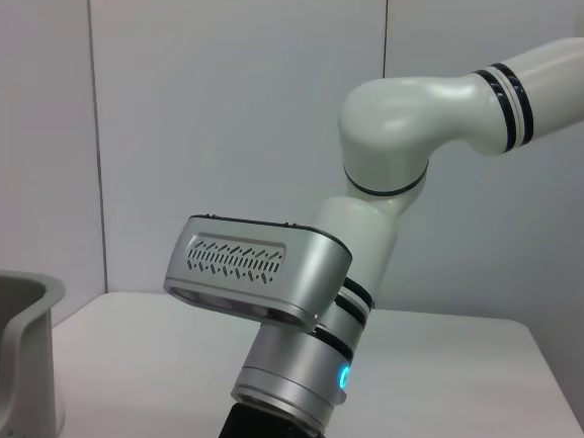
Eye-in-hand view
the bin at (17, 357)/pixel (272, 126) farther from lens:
pixel (272, 126)
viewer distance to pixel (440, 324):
0.791 m
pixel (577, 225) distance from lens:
0.791 m
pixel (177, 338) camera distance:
0.737 m
